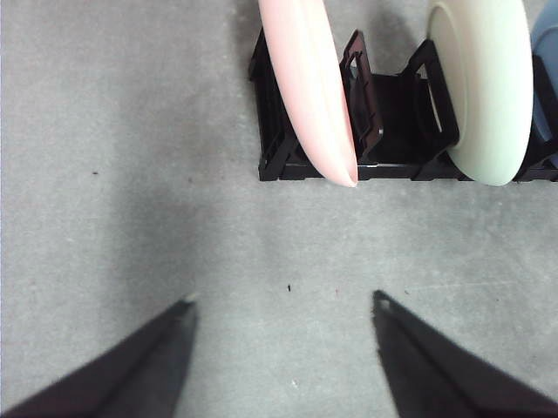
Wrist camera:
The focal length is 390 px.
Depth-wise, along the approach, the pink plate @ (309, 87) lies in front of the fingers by 5 inches.
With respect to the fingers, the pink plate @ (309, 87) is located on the right.
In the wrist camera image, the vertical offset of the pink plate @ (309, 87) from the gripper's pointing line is 2 inches up.
